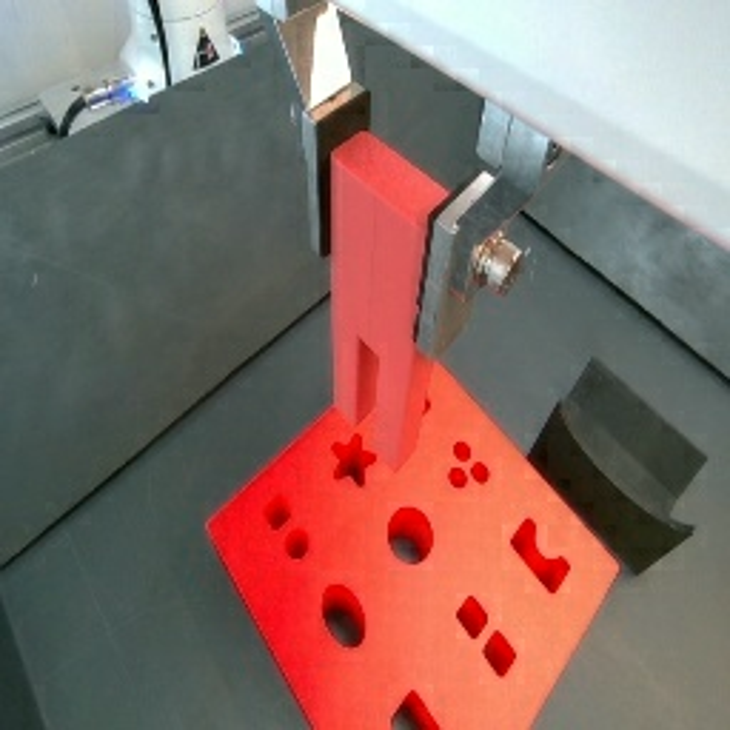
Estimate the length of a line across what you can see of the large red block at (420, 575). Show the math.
Physical span ≈ 22.7 cm
Edge pixels: (291, 689), (535, 474)
Span in pixels = √((535 - 291)² + (689 - 474)²) = 325 px
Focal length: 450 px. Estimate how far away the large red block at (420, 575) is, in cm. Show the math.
Depth = focal length × physical span / span in pixels = 450 × 22.7 / 325 = 31.4 cm
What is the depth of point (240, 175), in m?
0.447
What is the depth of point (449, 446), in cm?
38.1
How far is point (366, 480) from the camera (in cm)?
36.4
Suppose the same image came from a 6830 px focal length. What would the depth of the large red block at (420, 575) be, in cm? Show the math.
Depth = focal length × physical span / span in pixels = 6830 × 22.7 / 325 = 477.0 cm
